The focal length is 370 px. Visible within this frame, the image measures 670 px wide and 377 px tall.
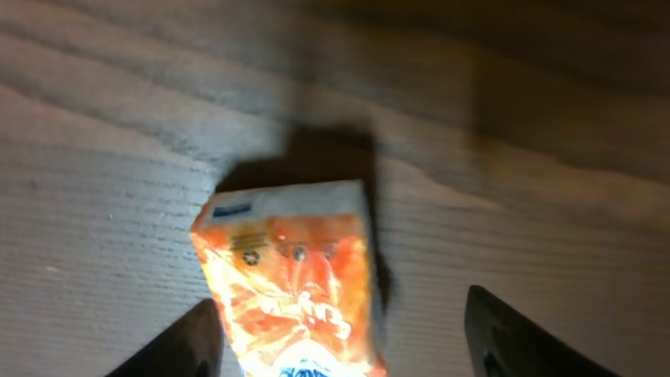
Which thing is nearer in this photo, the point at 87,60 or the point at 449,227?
the point at 87,60

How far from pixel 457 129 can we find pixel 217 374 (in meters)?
0.10

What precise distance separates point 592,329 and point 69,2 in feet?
0.72

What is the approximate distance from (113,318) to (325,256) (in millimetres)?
105

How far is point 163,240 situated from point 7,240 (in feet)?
0.19

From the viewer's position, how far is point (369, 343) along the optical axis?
117 mm

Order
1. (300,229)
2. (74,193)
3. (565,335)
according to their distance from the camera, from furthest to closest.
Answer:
(565,335)
(74,193)
(300,229)

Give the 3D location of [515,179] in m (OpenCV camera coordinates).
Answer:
(0.061, -0.003, 0.124)

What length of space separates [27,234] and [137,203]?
0.147ft

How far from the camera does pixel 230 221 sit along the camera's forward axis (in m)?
0.11

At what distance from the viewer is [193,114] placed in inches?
4.51

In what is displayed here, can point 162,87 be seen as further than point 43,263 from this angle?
No

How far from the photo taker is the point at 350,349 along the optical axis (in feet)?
0.38

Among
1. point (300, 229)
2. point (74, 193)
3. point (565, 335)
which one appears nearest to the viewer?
point (300, 229)

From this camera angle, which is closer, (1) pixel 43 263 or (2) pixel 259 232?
(2) pixel 259 232

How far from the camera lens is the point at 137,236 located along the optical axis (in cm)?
13.3

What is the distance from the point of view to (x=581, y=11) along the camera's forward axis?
4.06 inches

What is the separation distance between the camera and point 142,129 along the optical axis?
0.12 metres

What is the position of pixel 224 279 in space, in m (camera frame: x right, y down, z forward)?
(-0.033, 0.027, 0.110)

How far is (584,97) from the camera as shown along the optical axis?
113 millimetres

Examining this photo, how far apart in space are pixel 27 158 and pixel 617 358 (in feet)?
0.80

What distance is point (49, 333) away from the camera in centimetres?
15.3

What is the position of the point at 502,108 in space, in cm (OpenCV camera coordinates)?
(5.2, -2.5, 11.4)
